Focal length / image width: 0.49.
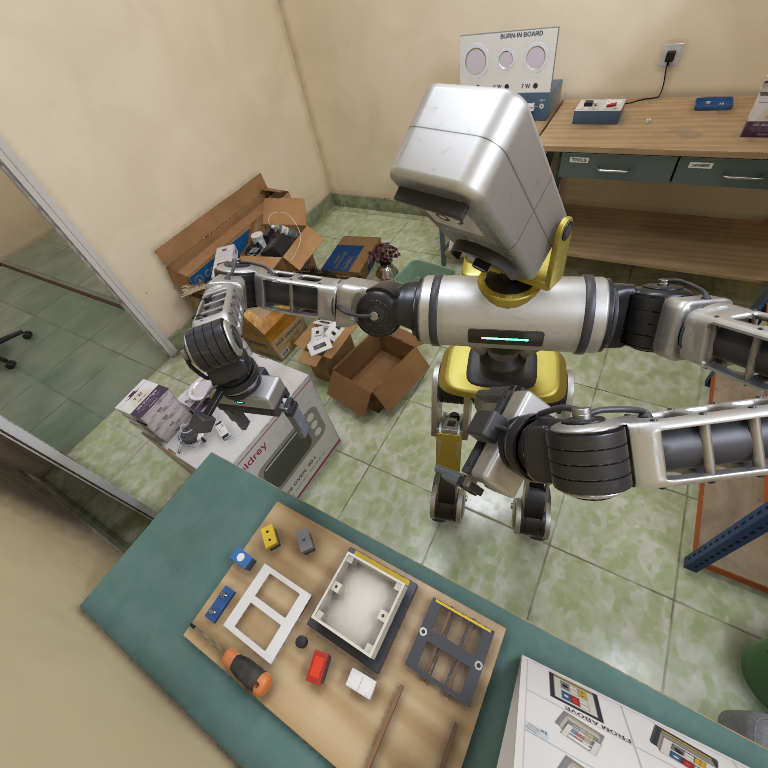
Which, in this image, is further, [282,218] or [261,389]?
[282,218]

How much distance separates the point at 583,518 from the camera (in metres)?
1.515

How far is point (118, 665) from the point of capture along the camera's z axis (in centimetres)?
69.2

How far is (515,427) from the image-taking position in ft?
1.293

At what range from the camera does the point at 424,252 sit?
2.802 metres

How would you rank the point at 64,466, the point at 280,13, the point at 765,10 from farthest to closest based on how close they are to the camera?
the point at 280,13
the point at 765,10
the point at 64,466

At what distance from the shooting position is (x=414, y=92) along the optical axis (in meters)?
2.487

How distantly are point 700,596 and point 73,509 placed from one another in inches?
101.57

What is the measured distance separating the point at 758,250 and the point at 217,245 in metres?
2.916

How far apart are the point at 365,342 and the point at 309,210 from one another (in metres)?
1.754

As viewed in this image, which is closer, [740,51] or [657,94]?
[740,51]

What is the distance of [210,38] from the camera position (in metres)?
2.198

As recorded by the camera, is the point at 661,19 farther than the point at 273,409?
Yes

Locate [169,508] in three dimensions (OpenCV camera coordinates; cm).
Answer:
(-50.8, 29.5, 93.1)

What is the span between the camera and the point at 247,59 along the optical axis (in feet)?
7.937

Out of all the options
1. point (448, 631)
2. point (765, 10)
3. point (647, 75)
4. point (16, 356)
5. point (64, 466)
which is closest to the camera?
point (448, 631)

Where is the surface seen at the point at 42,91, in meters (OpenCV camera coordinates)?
(-1.457, -1.248, 1.675)

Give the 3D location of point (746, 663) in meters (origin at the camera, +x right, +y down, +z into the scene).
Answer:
(1.066, 0.822, 1.155)

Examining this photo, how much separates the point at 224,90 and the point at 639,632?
10.833 feet

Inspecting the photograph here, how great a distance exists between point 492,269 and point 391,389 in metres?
1.313

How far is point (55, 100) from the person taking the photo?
1.719 metres

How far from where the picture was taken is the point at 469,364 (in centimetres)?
96.2

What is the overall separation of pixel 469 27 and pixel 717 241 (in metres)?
1.736
